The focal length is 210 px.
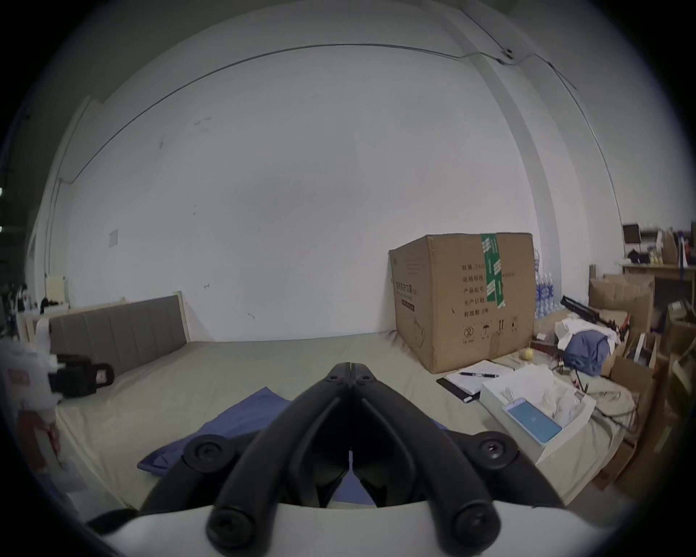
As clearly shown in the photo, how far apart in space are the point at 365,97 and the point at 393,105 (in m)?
0.236

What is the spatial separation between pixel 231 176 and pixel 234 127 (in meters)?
0.479

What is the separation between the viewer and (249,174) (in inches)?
47.87

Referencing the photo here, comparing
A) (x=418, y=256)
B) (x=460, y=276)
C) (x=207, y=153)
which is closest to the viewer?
(x=460, y=276)

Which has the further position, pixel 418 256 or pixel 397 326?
pixel 397 326

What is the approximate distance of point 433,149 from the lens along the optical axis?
1.248m

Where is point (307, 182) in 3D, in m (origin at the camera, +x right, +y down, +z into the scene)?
(-0.260, -0.626, 1.232)

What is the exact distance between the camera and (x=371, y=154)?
1.235 metres

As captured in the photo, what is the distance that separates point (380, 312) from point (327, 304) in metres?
0.340

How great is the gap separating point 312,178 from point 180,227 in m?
1.085

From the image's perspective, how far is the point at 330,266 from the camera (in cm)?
125.9

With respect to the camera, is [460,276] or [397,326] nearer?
[460,276]

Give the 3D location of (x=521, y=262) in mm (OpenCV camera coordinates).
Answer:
(711, -66, 647)

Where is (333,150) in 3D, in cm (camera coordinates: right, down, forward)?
(-9.7, -87.0, 122.7)

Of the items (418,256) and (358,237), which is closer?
(418,256)

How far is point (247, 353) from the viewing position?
1008 mm

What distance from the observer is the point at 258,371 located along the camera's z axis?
781mm

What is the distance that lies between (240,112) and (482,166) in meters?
2.024

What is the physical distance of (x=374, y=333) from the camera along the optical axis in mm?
1234

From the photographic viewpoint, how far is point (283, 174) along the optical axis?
1224mm

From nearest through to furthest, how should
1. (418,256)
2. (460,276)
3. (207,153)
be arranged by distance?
(460,276) → (418,256) → (207,153)

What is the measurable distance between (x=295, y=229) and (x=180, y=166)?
4.107 ft

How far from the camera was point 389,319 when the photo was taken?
1281 mm
